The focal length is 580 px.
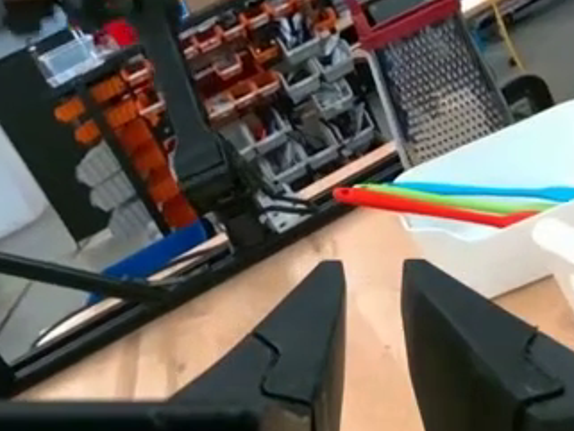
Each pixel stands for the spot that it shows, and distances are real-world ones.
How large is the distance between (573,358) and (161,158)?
2.671 m

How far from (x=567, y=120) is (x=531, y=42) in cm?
415.9

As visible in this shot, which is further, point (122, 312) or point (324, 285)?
point (122, 312)

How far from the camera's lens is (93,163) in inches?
112.65

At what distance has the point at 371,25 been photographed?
62.7 cm

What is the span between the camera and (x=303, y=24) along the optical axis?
228.9 centimetres

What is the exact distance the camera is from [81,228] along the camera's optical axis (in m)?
4.176

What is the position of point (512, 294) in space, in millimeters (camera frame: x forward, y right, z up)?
(455, 180, -62)

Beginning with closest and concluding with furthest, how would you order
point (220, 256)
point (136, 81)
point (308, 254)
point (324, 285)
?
point (324, 285), point (308, 254), point (220, 256), point (136, 81)

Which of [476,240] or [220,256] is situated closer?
[476,240]

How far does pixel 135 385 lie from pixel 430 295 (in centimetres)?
58.8

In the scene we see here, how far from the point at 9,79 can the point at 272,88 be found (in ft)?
7.718

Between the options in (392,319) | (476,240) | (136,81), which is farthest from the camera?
(136,81)

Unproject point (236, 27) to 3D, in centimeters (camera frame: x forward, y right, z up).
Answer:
(226.0, -19.5, 74.3)

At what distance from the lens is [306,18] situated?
7.505 ft

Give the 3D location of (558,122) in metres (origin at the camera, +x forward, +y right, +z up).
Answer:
(0.514, 0.250, 0.085)

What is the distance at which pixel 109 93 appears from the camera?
262.8 cm

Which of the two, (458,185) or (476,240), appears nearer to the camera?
(476,240)

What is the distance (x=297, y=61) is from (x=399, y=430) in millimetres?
2051

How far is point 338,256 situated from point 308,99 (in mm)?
1805

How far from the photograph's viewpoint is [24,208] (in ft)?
15.269

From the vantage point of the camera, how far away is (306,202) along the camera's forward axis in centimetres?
78.5

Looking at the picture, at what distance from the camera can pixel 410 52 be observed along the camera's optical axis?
2.064 feet
